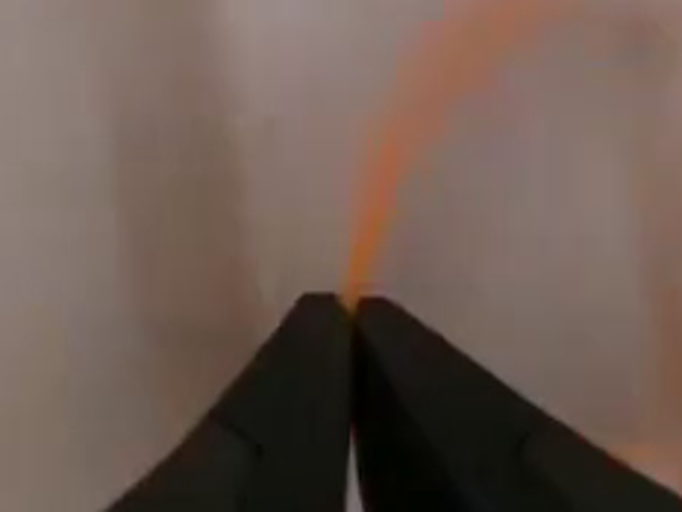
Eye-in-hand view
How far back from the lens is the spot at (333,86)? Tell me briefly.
It's 10.9 cm away.
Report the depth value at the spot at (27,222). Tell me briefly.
10.5 cm.
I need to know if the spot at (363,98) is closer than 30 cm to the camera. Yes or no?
yes
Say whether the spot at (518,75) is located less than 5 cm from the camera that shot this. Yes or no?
no
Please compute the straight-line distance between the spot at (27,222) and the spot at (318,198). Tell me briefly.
Looks like 3.3 cm.
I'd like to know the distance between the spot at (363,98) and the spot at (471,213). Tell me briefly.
My estimate is 1.8 cm.
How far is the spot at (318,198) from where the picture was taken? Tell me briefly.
The spot at (318,198) sits about 10.9 cm away.
